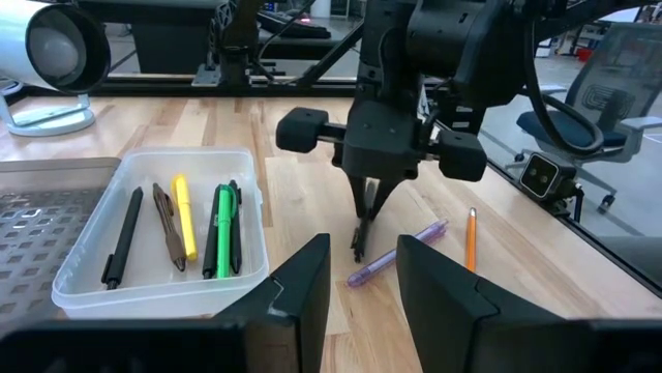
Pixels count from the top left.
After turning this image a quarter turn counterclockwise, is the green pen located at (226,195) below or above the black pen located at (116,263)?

above

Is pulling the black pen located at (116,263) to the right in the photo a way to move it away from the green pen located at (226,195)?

no

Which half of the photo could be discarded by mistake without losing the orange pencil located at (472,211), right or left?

left

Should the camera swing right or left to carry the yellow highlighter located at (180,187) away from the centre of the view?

right

